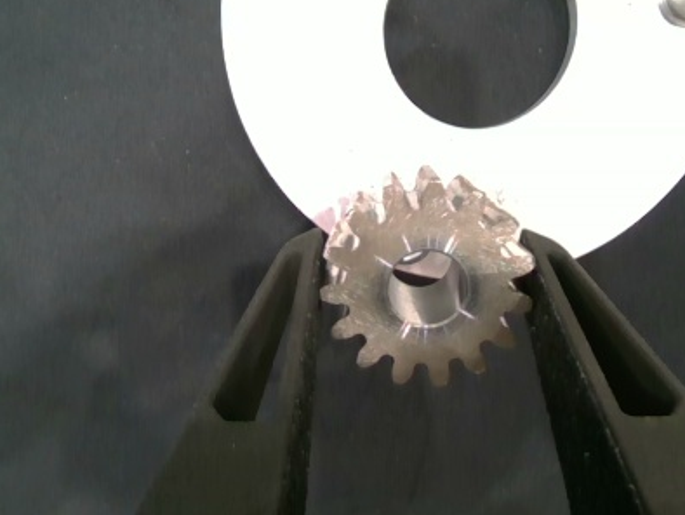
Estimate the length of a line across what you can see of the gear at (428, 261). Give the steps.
Physical span ≈ 3.7 cm
Opposite edges: (420, 364), (435, 175)
Span in pixels = √((435 − 420)² + (364 − 175)²) = 190 px
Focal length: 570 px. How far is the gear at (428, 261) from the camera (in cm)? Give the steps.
Distance from the camera = focal length × physical span ÷ span in pixels = 570 × 3.7 ÷ 190 = 11.1 cm
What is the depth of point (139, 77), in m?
0.16
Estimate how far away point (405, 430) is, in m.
0.19
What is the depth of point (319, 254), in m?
0.11
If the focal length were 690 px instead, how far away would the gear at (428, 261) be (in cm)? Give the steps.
Distance from the camera = focal length × physical span ÷ span in pixels = 690 × 3.7 ÷ 190 = 13.4 cm
